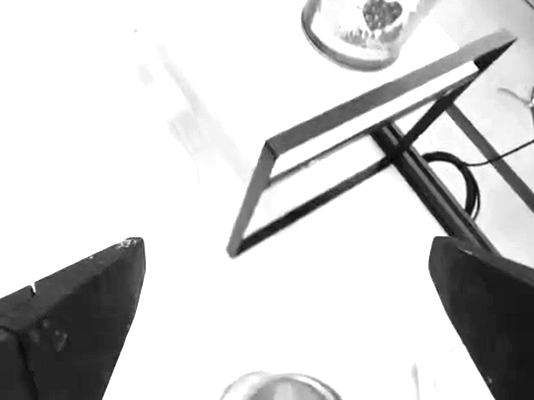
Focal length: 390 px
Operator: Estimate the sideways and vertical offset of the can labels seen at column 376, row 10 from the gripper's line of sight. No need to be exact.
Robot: Aiming the tool tip at the can labels seen at column 376, row 10 without moving forward requires 0.06 m right and 0.07 m up.
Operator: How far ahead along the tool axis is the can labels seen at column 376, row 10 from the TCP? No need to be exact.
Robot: The axial distance from the jaws to the can labels seen at column 376, row 10 is 0.15 m.
